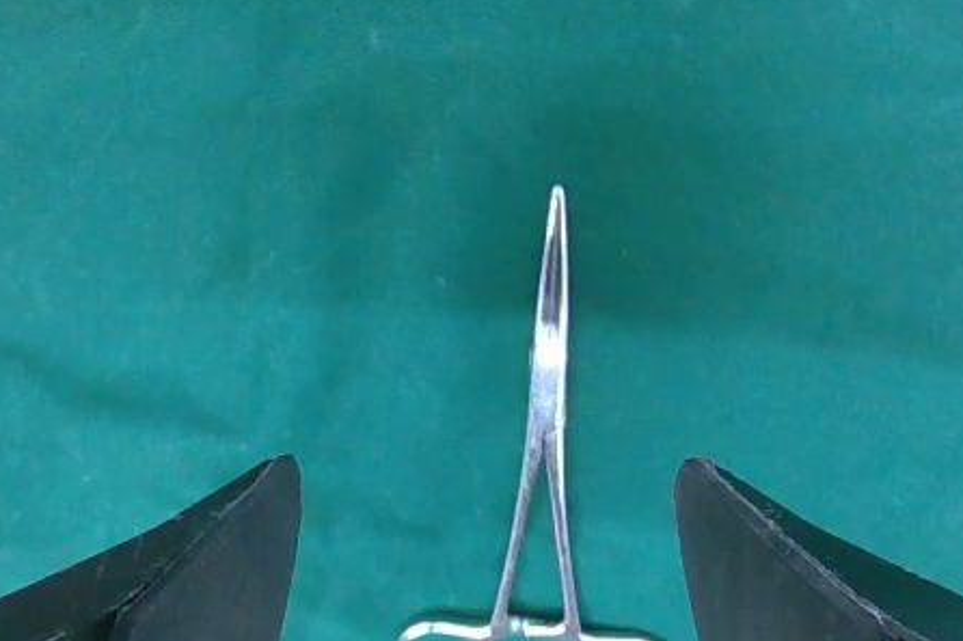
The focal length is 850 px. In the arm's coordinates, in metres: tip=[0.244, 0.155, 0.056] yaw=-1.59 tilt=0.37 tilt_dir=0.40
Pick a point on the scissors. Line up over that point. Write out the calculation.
Scissors: at (551, 311)
Going straight down, the gripper lands at: (520, 352)
Error right in the image ≈ 0.007 m
Error up in the image ≈ 0.011 m
Image right, in the arm's axes = (cos(yaw), sin(yaw)) = (cos(-1.59), sin(-1.59)) = (-0.019, -1.000)
Image up, in the arm's axes = (-sin(yaw), cos(yaw)) = (1.000, -0.019)
Move = error right × image right + error up × image up = 0.007 × (-0.019, -1.000) + 0.011 × (1.000, -0.019) = (0.011, -0.007) m
Goal = tip + move = (0.244, 0.155) + (0.011, -0.007) = (0.255, 0.148) m
Distance to move = √(0.011² + (-0.007)²) = 0.013 m
Lined up to begin with (within 0.02 m)? 0.013 < 0.02, so yes
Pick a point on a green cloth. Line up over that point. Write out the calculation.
Green cloth: at (182, 139)
Going straight down, the gripper lands at: (520, 352)
Error right in the image ≈ -0.069 m
Error up in the image ≈ 0.046 m
Image right, in the arm's axes = (cos(yaw), sin(yaw)) = (cos(-1.59), sin(-1.59)) = (-0.019, -1.000)
Image up, in the arm's axes = (-sin(yaw), cos(yaw)) = (1.000, -0.019)
Move = error right × image right + error up × image up = -0.069 × (-0.019, -1.000) + 0.046 × (1.000, -0.019) = (0.047, 0.068) m
Goal = tip + move = (0.244, 0.155) + (0.047, 0.068) = (0.291, 0.223) m
Distance to move = √(0.047² + 0.068²) = 0.083 m
Lined up to begin with (within 0.02 m)? 0.083 ≥ 0.02, so no
